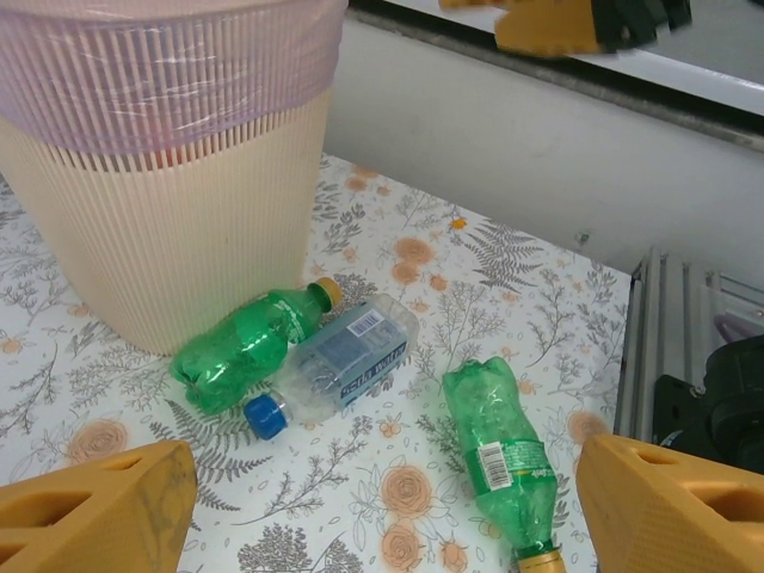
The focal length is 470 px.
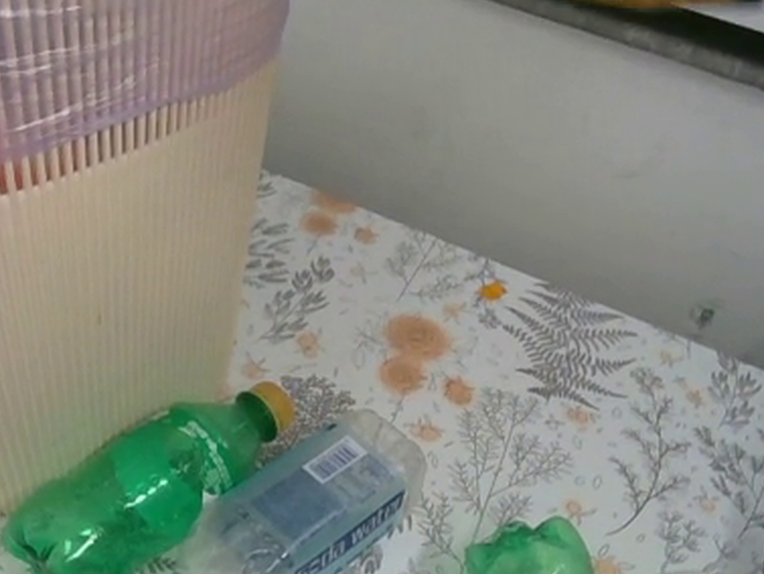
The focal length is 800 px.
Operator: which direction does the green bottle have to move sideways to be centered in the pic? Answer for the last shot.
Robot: right
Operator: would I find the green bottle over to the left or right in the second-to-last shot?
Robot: left
